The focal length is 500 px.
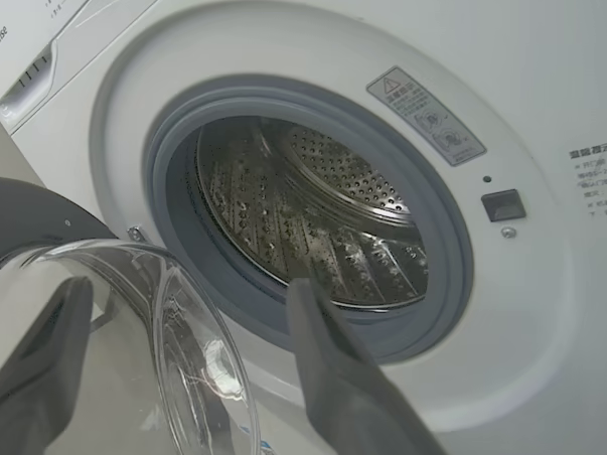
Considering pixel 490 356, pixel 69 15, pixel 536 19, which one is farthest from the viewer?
pixel 490 356

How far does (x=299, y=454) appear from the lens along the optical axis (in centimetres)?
70.7

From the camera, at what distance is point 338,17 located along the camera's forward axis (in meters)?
0.321

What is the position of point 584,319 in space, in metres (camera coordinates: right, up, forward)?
(0.181, -0.061, 0.380)

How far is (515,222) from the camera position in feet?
1.227

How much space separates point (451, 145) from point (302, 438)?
0.460 metres

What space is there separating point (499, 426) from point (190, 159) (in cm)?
38.9

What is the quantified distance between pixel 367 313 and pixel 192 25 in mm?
340

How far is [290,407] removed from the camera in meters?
0.624

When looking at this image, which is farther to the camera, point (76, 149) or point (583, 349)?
point (76, 149)

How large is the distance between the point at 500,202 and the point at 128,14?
30.2cm

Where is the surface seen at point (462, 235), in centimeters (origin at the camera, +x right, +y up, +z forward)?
(11.1, -0.6, 40.0)

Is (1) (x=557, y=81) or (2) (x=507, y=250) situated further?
(2) (x=507, y=250)

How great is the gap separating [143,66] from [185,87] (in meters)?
0.043

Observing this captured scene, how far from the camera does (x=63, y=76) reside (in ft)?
1.432

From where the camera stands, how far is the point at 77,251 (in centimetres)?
35.9

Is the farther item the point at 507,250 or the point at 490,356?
the point at 490,356

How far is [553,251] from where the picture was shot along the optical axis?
0.375 m

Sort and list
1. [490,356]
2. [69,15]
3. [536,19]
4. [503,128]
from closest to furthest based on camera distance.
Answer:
[536,19] < [503,128] < [69,15] < [490,356]

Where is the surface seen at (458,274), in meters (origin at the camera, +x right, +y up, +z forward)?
(0.114, -0.036, 0.422)

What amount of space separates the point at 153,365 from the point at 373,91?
0.253 meters

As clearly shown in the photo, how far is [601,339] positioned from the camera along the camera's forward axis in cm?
38.5

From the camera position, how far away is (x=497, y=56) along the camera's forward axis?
294 millimetres
